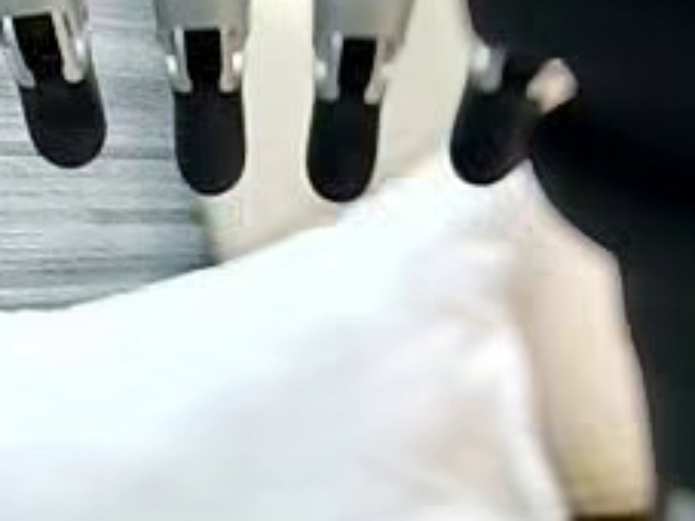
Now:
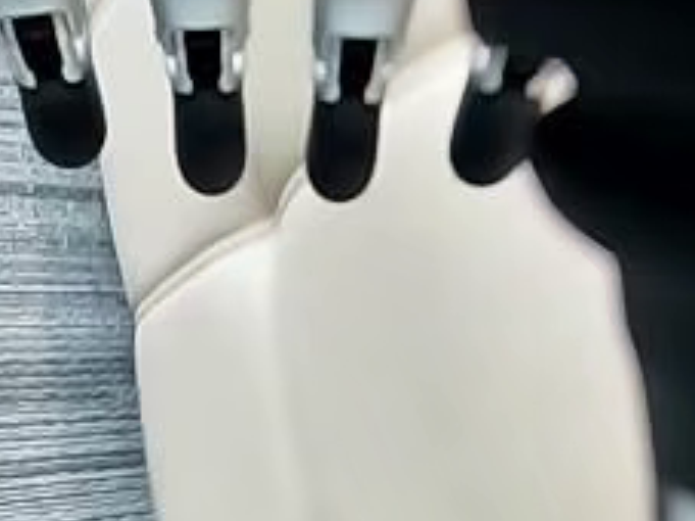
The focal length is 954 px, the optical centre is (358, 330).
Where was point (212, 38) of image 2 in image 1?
on the gripper
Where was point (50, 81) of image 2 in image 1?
on the gripper
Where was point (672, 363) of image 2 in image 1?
on the gripper
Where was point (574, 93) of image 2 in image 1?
on the gripper
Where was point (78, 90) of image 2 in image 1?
on the gripper
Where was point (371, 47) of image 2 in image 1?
on the gripper
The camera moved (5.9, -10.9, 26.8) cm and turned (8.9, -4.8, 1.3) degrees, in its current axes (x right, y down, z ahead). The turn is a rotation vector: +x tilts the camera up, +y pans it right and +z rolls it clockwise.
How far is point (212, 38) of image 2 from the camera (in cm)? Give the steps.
Match in image 1: it moves with the camera, so can't triangulate
Depth by eye ≈ 16.6 cm
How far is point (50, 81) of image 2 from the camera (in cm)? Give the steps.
Match in image 1: it moves with the camera, so can't triangulate
Depth by eye ≈ 16.0 cm
